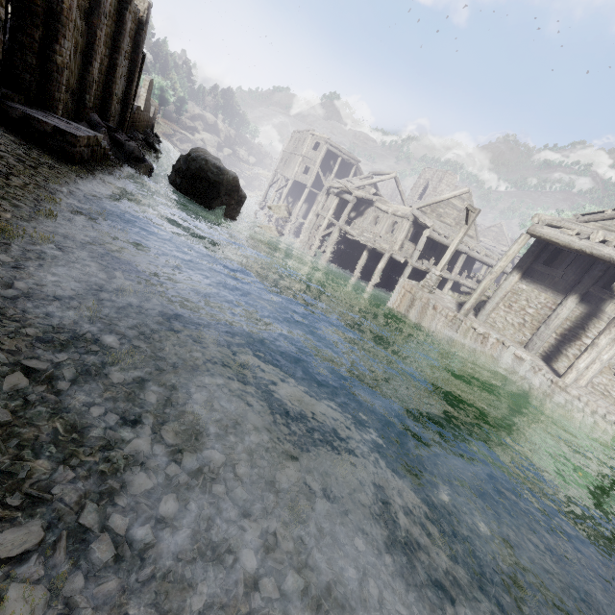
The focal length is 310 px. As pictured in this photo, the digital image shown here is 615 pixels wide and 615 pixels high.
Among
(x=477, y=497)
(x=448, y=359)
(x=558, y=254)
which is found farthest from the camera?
(x=558, y=254)

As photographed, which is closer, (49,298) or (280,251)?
(49,298)

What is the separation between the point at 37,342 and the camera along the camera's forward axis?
11.1 feet

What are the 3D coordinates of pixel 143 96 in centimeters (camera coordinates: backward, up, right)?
(-3678, 2523, -1960)

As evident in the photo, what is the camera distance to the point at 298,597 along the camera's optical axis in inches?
103

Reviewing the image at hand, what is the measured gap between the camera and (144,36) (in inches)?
910

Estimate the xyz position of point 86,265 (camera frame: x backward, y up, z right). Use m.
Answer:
(-5.58, 0.76, -4.00)

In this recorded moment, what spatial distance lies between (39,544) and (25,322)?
259cm

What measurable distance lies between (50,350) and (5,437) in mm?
1205

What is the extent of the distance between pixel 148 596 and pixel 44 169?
11174 millimetres

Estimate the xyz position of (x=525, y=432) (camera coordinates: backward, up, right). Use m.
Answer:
(-8.93, -3.64, 6.32)

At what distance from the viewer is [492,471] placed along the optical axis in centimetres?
648

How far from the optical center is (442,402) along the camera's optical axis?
8.61m

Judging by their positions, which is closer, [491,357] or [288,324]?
[288,324]

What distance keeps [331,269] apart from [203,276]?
12192mm

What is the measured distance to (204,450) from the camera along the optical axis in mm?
3438

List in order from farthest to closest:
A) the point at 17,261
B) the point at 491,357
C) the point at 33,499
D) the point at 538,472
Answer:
the point at 491,357 → the point at 538,472 → the point at 17,261 → the point at 33,499

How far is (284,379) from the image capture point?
5836 mm

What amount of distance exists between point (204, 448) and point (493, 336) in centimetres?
1451

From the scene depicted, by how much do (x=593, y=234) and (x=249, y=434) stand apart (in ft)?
48.1

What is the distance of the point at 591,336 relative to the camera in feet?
42.7

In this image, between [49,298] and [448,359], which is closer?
[49,298]

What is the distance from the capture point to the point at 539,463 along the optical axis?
306 inches
